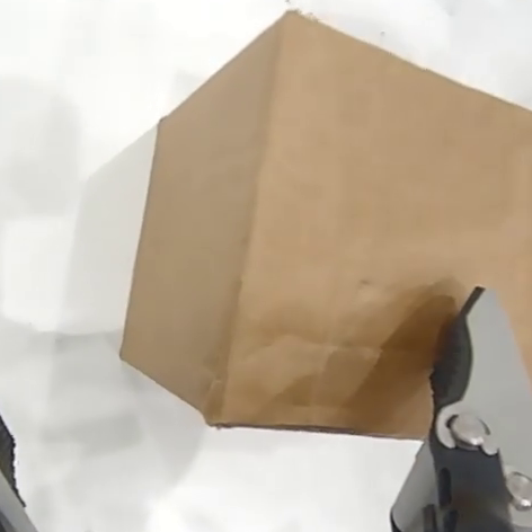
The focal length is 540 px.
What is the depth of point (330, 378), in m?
0.110
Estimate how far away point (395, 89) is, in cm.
11.1
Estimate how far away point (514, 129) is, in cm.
12.5
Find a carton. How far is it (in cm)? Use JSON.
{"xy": [356, 241], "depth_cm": 10.9}
